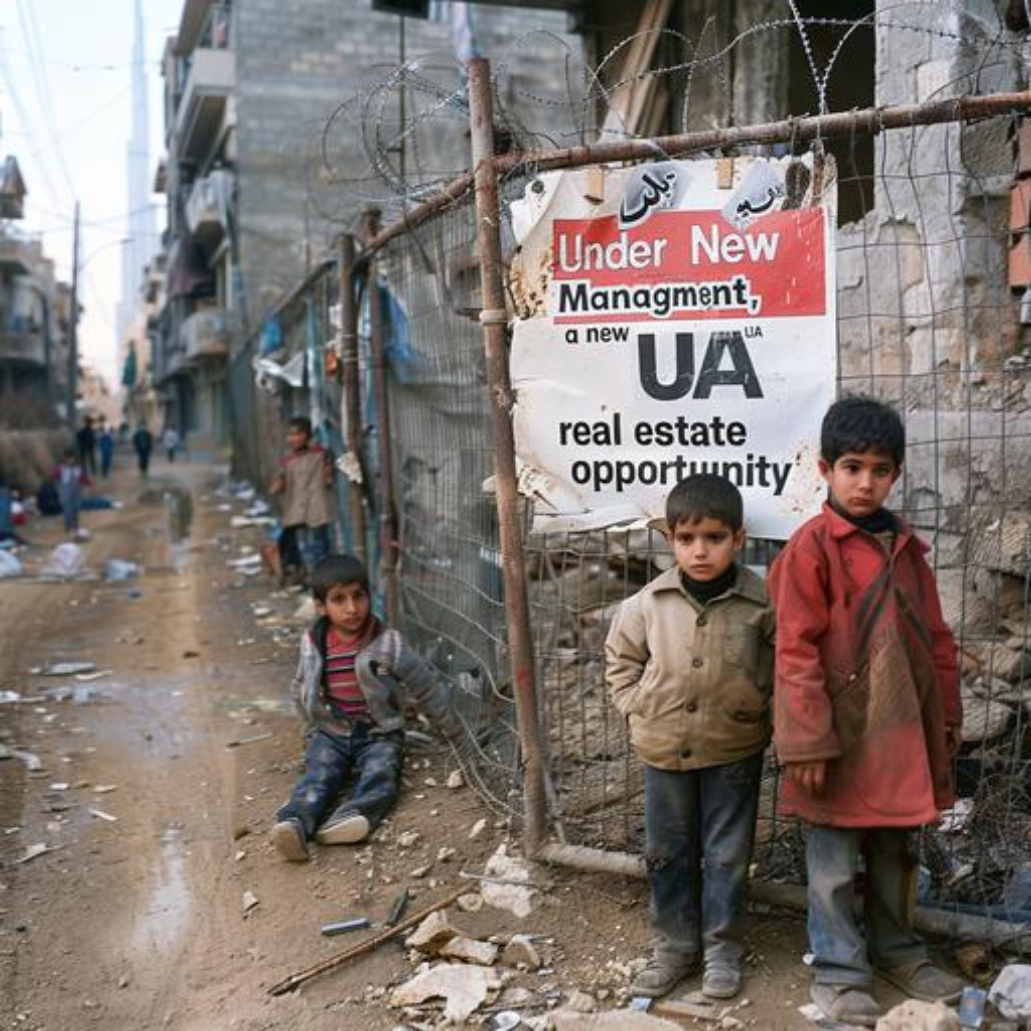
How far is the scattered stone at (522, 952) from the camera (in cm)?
327.9
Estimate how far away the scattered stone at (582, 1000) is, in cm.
303.5
